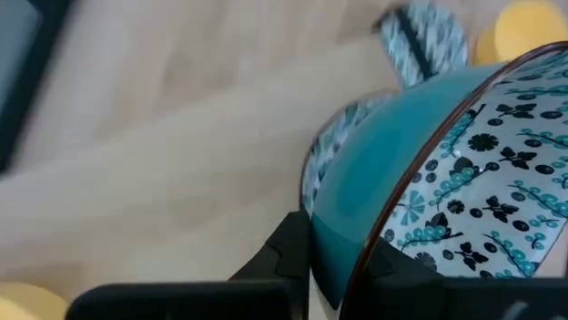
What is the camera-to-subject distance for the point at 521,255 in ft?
0.45

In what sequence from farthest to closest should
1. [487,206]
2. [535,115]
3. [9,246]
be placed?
[9,246] → [487,206] → [535,115]

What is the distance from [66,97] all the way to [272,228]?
0.939 ft

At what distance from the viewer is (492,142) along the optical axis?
0.442 feet

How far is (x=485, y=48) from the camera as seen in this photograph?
390 mm

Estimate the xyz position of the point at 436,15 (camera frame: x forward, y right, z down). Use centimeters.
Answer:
(36.2, 18.8, -17.7)

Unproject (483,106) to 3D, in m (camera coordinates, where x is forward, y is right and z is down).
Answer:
(0.126, 0.086, -0.023)

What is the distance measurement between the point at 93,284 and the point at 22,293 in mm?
37

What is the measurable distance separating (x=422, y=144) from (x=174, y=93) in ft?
1.10

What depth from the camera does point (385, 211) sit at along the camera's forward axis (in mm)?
64

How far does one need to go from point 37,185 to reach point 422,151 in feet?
0.75

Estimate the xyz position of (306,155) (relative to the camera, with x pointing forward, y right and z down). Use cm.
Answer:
(22.3, 1.7, -0.3)

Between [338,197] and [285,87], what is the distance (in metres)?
0.16

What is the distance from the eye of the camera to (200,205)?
0.21m

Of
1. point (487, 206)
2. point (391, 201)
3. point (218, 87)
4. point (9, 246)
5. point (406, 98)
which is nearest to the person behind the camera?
point (391, 201)

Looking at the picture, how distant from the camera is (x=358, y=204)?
0.07 m

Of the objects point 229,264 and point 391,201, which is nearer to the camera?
point 391,201

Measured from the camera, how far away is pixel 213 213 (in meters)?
0.21

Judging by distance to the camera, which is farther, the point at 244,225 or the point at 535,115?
the point at 244,225

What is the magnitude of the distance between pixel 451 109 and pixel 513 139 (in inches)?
3.53

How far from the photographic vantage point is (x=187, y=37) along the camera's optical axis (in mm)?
356

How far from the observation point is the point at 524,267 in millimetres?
138
